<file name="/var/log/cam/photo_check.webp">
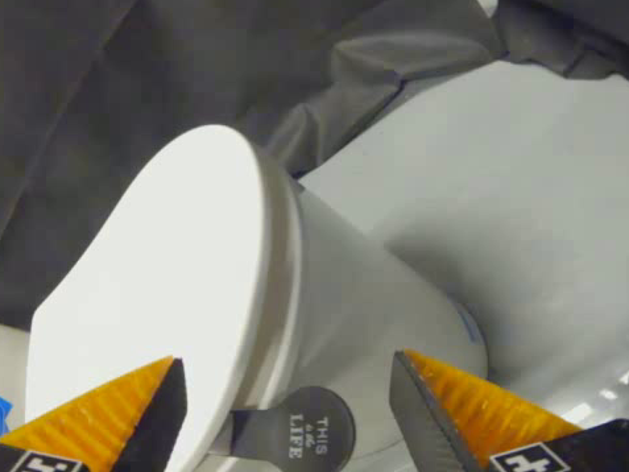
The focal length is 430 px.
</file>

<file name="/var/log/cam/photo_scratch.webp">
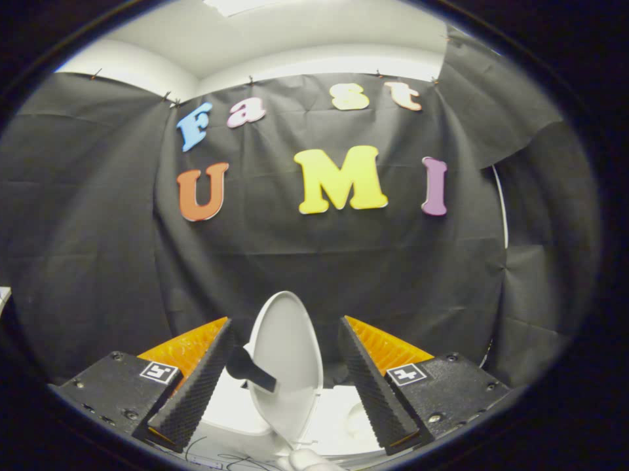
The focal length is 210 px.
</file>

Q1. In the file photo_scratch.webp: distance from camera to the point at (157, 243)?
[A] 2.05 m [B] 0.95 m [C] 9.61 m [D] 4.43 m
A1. [B]

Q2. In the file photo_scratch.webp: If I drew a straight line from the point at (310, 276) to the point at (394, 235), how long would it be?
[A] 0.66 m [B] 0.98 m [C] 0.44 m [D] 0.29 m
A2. [C]

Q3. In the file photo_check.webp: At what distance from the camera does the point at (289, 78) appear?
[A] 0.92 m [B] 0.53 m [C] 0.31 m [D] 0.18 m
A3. [A]

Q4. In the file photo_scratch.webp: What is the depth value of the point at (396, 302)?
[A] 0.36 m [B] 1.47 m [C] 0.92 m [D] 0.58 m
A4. [C]

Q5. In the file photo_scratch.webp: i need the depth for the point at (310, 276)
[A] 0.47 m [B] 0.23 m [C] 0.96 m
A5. [C]

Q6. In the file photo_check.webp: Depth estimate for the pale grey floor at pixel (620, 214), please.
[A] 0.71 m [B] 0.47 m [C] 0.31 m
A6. [B]

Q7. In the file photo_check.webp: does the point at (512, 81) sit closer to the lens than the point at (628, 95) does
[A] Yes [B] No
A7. [B]

